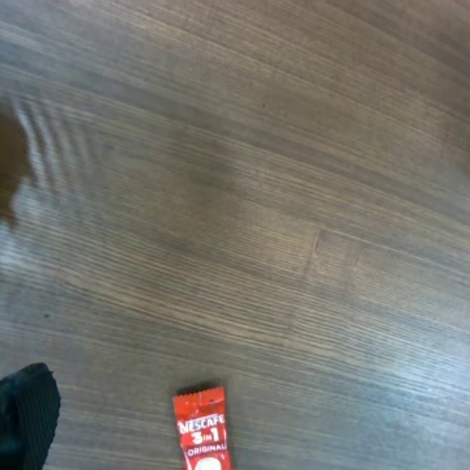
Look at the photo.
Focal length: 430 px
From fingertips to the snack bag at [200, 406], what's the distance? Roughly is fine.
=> 21 centimetres.
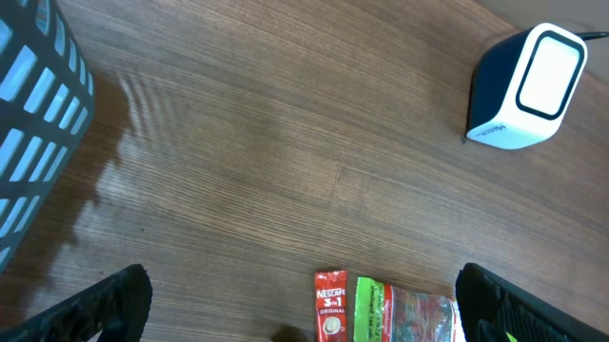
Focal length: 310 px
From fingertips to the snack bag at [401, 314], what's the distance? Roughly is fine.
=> 29 centimetres.
